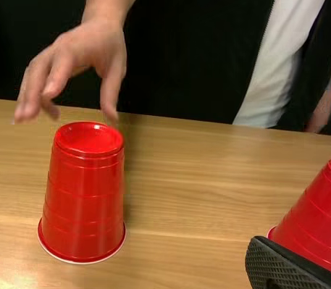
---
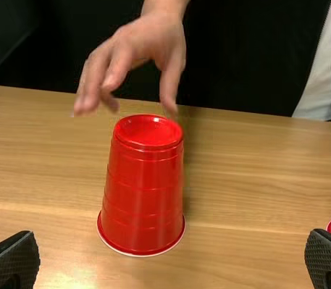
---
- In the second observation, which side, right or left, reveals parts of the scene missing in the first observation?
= left
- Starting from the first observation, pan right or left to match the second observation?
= left
